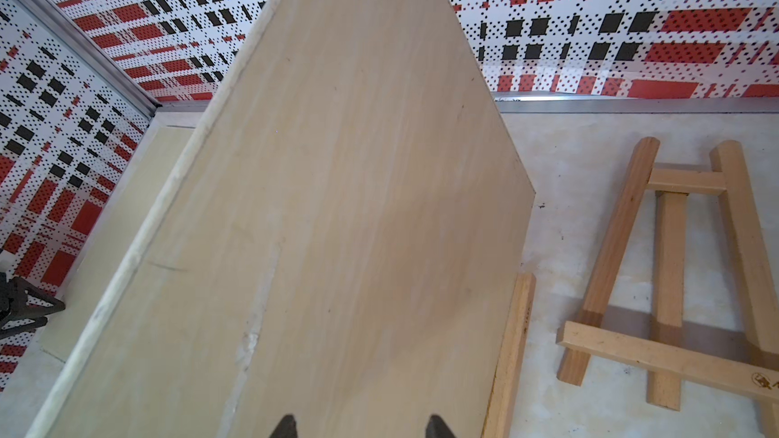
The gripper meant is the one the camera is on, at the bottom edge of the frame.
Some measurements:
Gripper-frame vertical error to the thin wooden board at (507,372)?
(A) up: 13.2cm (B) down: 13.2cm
B
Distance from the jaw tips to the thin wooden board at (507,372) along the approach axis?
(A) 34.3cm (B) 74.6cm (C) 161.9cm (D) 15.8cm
D
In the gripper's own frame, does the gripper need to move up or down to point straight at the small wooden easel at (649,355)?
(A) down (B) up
A
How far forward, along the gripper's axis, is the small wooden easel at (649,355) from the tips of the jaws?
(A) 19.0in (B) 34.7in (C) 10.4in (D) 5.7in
D
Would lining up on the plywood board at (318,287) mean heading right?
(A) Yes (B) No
B
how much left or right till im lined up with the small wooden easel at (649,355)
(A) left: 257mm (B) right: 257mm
B
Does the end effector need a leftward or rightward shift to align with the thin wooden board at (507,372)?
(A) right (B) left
A
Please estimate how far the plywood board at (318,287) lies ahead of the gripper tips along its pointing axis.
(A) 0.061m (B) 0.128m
A
